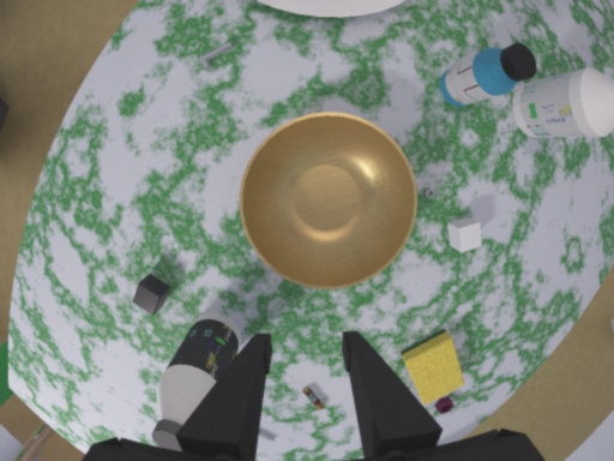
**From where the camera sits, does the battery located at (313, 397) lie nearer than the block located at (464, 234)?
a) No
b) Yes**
a

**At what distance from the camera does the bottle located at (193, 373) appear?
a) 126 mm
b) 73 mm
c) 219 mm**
c

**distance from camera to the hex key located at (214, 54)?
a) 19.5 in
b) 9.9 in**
b

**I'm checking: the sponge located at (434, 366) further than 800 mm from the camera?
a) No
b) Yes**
a

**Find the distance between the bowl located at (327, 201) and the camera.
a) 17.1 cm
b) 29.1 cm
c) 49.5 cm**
b

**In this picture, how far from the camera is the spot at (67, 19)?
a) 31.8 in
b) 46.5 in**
a

